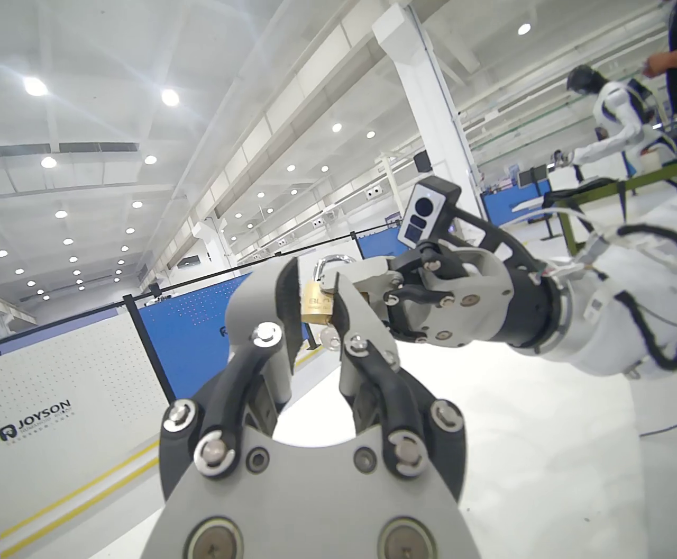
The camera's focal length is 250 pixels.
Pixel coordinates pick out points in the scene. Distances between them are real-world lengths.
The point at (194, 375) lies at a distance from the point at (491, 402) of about 2148 millimetres.
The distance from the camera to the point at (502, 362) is 503 millimetres.
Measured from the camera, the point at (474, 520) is 253 millimetres away.
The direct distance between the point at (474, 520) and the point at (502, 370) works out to 307 millimetres.
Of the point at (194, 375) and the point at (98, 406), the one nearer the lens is the point at (98, 406).
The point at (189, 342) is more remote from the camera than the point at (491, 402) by 1624 millimetres.
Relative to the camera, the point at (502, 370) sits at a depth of 479 millimetres.
